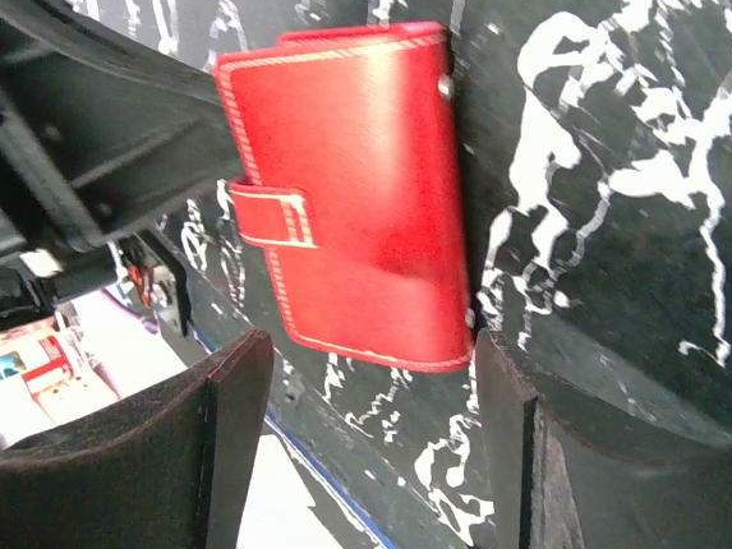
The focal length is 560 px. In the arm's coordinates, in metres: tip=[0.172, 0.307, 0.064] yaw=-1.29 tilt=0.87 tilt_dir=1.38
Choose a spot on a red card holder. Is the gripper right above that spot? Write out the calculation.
Red card holder: pixel (344, 193)
Where the gripper would land: (457, 292)
Error right in the image: about -0.032 m
Error up in the image: about 0.028 m
Image right, in the arm's axes = (cos(yaw), sin(yaw)) = (cos(-1.29), sin(-1.29)) = (0.277, -0.961)
Image up, in the arm's axes = (-sin(yaw), cos(yaw)) = (0.961, 0.277)
Move = error right * image right + error up * image up = -0.032 * (0.277, -0.961) + 0.028 * (0.961, 0.277) = (0.018, 0.039) m
Goal = tip + move = (0.172, 0.307) + (0.018, 0.039) = (0.190, 0.346) m
Length of the move = sqrt(0.018^2 + 0.039^2) = 0.043 m
Lined up (within 0.02 m)? 0.043 >= 0.02, so no
